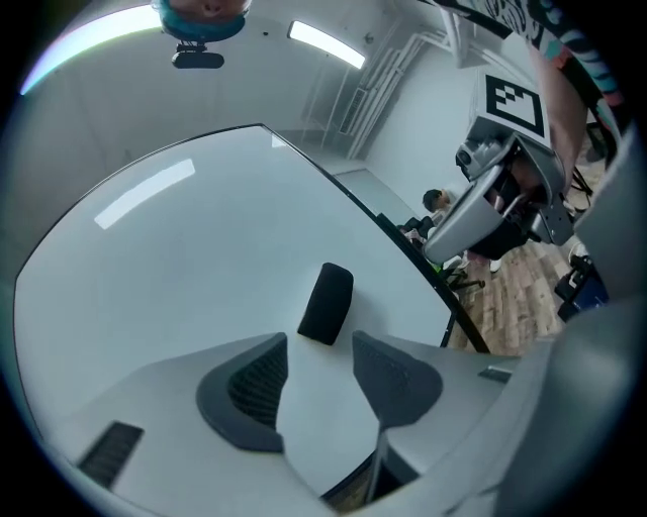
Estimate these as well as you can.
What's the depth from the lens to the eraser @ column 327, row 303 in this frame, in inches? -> About 7.4in
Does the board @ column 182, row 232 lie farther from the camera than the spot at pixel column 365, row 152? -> No
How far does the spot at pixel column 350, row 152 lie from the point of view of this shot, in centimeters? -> About 285.7cm
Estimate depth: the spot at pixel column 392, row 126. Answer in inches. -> About 90.1in
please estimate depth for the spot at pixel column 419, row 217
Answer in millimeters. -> About 2759mm
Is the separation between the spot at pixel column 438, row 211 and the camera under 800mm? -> No
